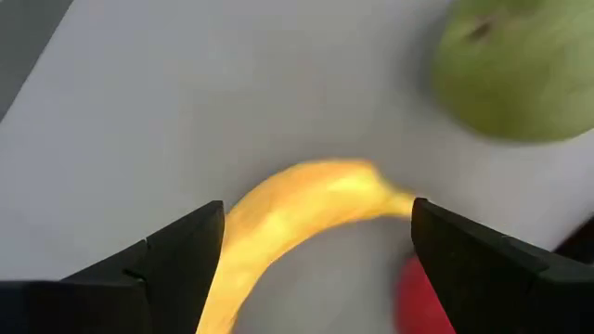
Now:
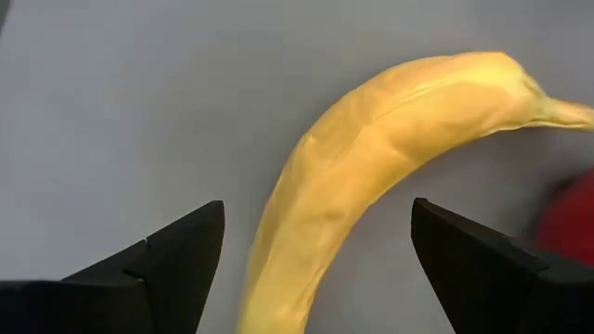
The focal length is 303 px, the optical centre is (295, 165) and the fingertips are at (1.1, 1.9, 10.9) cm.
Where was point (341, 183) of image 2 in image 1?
[254, 245]
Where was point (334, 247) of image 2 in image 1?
[247, 289]
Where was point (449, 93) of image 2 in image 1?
[331, 190]
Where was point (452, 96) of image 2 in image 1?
[333, 192]
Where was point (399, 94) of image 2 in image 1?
[300, 187]
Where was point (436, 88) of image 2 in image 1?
[323, 187]
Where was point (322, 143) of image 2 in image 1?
[247, 215]
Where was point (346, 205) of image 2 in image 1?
[256, 261]
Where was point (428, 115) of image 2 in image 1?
[317, 203]
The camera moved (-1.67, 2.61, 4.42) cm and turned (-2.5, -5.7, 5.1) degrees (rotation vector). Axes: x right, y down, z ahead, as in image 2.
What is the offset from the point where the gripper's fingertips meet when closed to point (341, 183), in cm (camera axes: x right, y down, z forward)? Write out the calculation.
Same point in image 1: (254, 245)
Lens distortion: small
Without the rotation = (254, 245) rotated by (2.5, 5.7, -5.1) degrees = (291, 232)
Parallax in x = 291 − 341 = -50 px
Pixels from centre = 291 − 295 = -4 px
Depth = (focal length × move right − pixels from centre × move ahead) ÷ parallax = (303 × (-1.67) − (-4) × 4.42) ÷ (-50) = (-506.01 − (-17.68)) ÷ (-50) = -488.33 ÷ (-50) = 9.8 cm
Right of the camera = (x − centre x) × depth ÷ focal length = (341 − 295) × 9.8 ÷ 303 = 1.5 cm
Down from the camera = (y − centre y) × depth ÷ focal length = (183 − 165) × 9.8 ÷ 303 = 0.6 cm
Offset = (right, down, depth) − fingertips = (1.5, 0.6, 9.8) − (1.1, 1.9, 10.9) = (0.4, -1.3, -1.1) cm
Would closing now pinch that exact spot? maybe
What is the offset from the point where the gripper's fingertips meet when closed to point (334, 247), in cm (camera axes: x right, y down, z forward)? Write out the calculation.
Same point in image 1: (247, 289)
Lens distortion: small
Without the rotation = (247, 289) rotated by (2.5, 5.7, -5.1) degrees = (288, 275)
Parallax in x = 288 − 334 = -46 px
Pixels from centre = 288 − 295 = -7 px
Depth = (focal length × move right − pixels from centre × move ahead) ÷ parallax = (303 × (-1.67) − (-7) × 4.42) ÷ (-46) = (-506.01 − (-30.94)) ÷ (-46) = -475.07 ÷ (-46) = 10.3 cm
Right of the camera = (x − centre x) × depth ÷ focal length = (334 − 295) × 10.3 ÷ 303 = 1.3 cm
Down from the camera = (y − centre y) × depth ÷ focal length = (247 − 165) × 10.3 ÷ 303 = 2.8 cm
Offset = (right, down, depth) − fingertips = (1.3, 2.8, 10.3) − (1.1, 1.9, 10.9) = (0.2, 0.9, -0.6) cm
Would closing now pinch that exact spot? yes
